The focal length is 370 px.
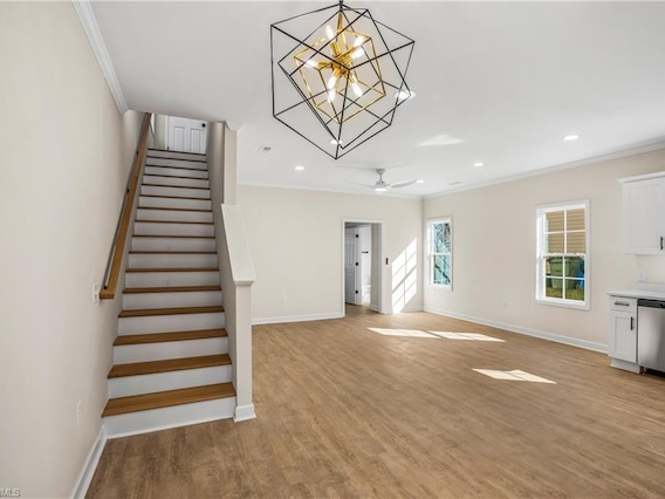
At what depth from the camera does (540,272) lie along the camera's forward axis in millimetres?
5829

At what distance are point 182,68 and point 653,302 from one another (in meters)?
5.12

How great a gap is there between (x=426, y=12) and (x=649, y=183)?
3.86 m

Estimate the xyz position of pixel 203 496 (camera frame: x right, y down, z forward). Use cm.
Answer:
(-71, 137, 209)

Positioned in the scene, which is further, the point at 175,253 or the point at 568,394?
the point at 175,253

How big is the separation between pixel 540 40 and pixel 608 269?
3.88 m

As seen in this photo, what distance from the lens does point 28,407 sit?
147cm

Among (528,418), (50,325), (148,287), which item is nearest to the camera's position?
(50,325)

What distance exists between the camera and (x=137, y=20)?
7.10ft

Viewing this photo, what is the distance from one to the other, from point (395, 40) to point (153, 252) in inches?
125

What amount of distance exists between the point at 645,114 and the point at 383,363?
3.70 m

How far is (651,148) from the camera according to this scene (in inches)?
174

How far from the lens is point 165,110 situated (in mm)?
3567

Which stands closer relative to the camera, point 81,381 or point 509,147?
point 81,381

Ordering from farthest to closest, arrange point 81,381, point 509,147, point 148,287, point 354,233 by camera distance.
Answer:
point 354,233, point 509,147, point 148,287, point 81,381

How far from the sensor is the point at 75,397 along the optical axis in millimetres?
2068

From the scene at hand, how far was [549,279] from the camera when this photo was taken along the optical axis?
18.9 ft

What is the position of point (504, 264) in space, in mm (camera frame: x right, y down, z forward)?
(2998, 255, 6413)

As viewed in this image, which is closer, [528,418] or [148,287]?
[528,418]

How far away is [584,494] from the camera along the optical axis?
2.03 meters

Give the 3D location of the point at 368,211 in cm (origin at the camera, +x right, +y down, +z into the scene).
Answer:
(77, -81, 792)

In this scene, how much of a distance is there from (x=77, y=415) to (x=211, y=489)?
2.77 feet

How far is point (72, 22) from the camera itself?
1952mm
